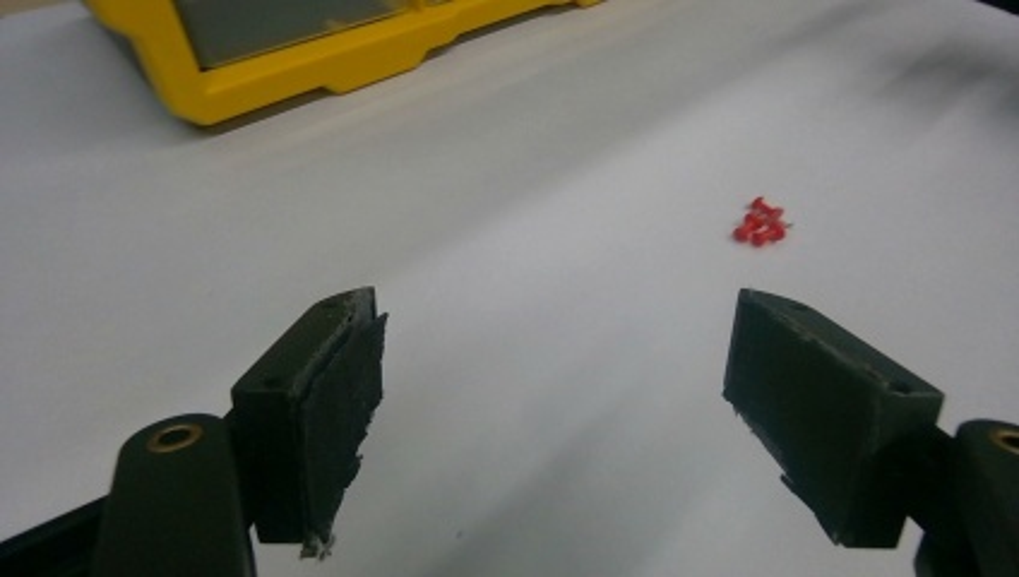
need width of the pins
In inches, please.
0.8 inches
